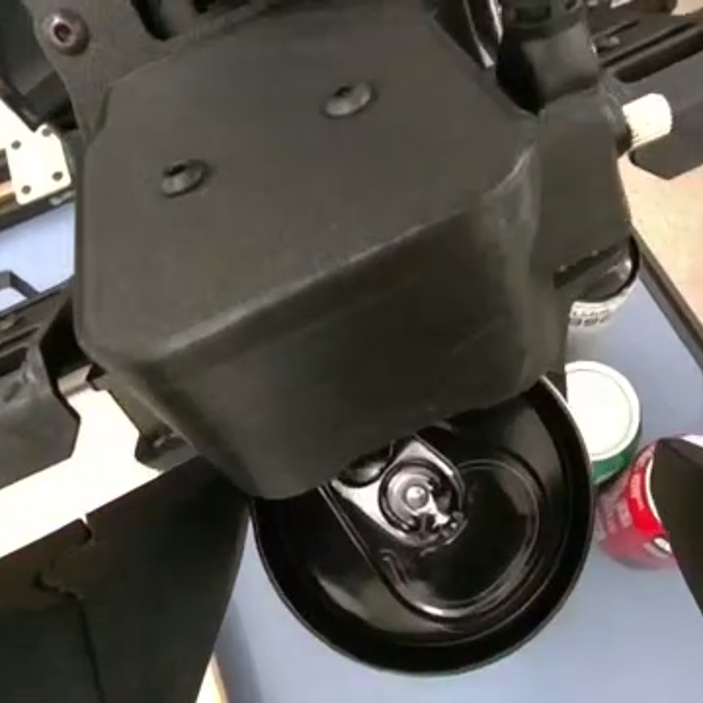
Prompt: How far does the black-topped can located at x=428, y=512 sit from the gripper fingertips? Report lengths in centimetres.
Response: 1.0 cm from the fingertips.

